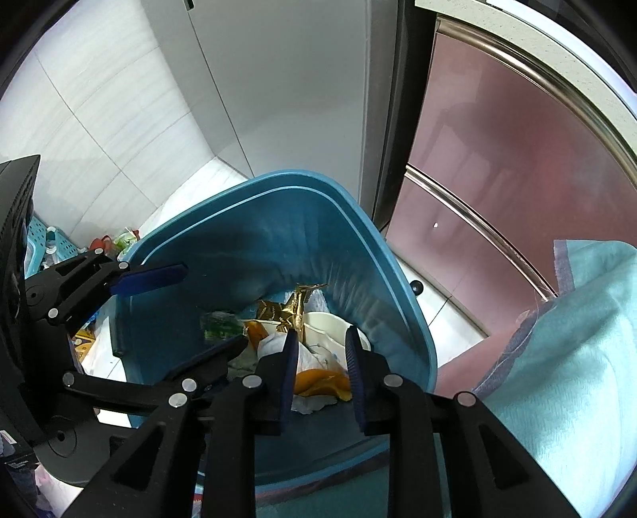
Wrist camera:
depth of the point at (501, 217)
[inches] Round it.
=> 15 in
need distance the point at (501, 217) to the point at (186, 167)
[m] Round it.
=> 1.36 m
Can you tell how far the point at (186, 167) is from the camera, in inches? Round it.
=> 42 in
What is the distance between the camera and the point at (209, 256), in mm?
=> 216 mm
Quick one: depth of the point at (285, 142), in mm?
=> 614 mm
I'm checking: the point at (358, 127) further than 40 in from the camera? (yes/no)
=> no
